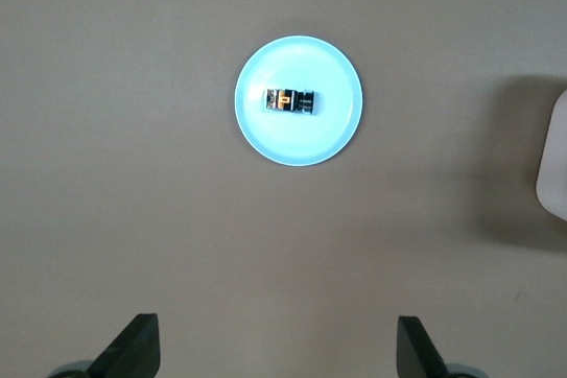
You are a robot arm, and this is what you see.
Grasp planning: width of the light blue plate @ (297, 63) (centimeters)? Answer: 18.4 centimeters.
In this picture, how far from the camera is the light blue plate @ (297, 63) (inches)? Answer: 23.1 inches.
